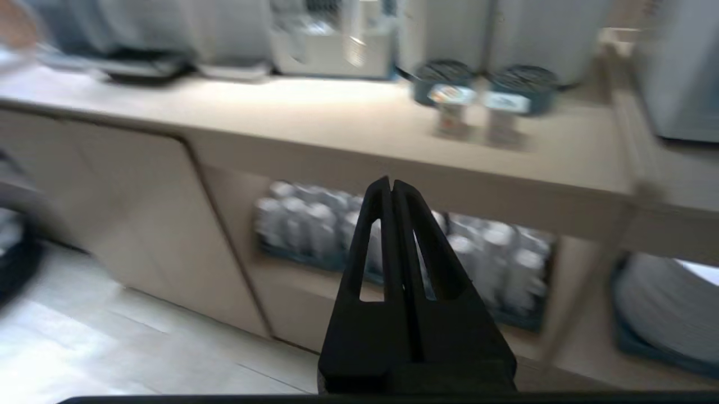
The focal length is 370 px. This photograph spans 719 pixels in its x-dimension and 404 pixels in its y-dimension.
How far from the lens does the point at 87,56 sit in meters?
1.000

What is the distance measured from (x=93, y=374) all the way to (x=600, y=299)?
1.653 meters

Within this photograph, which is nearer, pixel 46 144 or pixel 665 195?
pixel 665 195

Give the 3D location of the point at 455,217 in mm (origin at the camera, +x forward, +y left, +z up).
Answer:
(904, -234, -30)

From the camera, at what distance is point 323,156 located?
0.649 m

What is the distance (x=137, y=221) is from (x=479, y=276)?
3.240 ft

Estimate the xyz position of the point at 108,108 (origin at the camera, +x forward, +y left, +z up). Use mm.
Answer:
(838, 580, 226)

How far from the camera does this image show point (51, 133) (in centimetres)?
96.2

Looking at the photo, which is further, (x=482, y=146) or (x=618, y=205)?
(x=482, y=146)

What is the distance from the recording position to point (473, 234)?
0.875 metres

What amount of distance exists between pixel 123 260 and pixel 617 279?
1.609 metres

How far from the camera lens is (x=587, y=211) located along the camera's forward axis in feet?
1.730

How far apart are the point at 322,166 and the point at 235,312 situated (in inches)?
32.55

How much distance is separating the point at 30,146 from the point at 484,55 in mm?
1263

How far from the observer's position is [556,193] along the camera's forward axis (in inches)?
20.69

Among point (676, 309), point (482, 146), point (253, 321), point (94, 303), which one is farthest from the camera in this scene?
point (94, 303)

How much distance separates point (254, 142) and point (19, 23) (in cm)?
116.1

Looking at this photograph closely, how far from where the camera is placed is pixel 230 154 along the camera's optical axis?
746 mm

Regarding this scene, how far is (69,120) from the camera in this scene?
89.1 centimetres

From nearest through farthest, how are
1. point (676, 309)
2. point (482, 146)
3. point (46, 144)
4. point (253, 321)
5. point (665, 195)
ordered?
1. point (665, 195)
2. point (482, 146)
3. point (676, 309)
4. point (46, 144)
5. point (253, 321)

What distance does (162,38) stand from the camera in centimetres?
96.9

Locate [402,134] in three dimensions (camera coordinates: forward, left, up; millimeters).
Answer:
(645, -74, 125)

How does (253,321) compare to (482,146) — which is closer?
(482,146)
